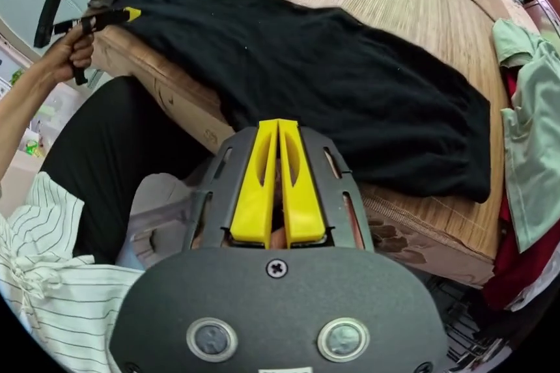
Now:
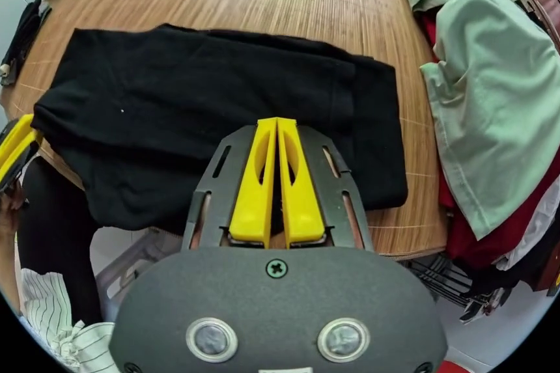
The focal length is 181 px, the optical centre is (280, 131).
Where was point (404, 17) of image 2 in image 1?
[493, 67]
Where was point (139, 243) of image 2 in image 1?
[177, 204]
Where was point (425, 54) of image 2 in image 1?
[504, 101]
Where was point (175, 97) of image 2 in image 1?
[355, 66]
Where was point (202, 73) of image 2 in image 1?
[375, 57]
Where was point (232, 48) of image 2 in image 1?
[397, 49]
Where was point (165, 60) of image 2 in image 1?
[344, 36]
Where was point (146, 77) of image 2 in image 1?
[326, 41]
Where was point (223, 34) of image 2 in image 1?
[389, 36]
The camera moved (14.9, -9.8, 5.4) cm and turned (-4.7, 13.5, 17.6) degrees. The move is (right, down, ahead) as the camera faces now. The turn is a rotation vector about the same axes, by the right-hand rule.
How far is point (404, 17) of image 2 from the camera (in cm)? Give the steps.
Match in image 1: (493, 67)
Lens distortion: too large to triangulate
Depth ≈ 30.3 cm
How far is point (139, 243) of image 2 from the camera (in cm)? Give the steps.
Match in image 1: (177, 204)
Lens distortion: too large to triangulate
Depth ≈ 58.1 cm
